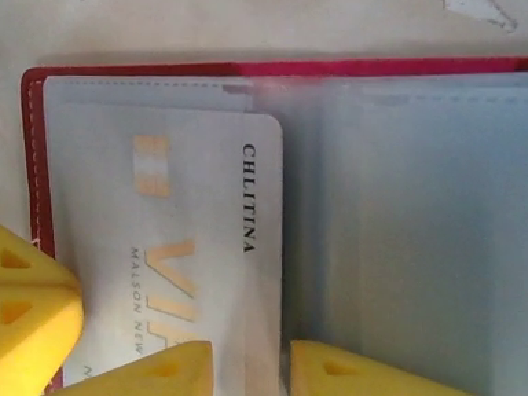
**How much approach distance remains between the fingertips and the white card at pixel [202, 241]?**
~12 millimeters.

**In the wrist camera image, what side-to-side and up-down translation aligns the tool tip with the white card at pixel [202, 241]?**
9 millimeters to the left; 18 millimeters up.

